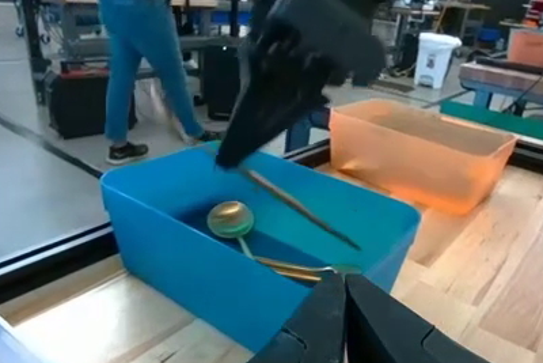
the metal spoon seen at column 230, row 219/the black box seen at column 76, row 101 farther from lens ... black box
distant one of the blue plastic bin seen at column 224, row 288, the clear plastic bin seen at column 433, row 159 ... clear plastic bin
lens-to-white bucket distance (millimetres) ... 4720
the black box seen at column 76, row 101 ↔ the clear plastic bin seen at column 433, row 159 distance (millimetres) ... 2900
